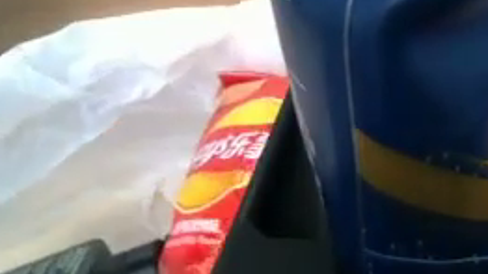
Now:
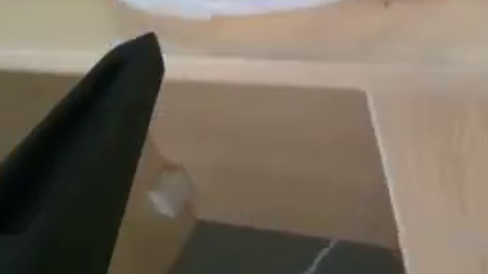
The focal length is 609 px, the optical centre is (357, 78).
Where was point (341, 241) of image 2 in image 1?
out of view
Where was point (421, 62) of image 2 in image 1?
out of view
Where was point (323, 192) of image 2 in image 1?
out of view
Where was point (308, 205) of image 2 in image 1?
out of view
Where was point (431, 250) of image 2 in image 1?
out of view
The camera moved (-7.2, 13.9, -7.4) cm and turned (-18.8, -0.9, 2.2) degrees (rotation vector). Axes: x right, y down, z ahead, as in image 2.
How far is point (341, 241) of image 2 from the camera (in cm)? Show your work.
Same point in image 1: out of view, so can't triangulate
Depth ≈ 132.2 cm
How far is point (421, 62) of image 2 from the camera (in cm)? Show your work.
Same point in image 1: out of view, so can't triangulate
Depth ≈ 31.6 cm
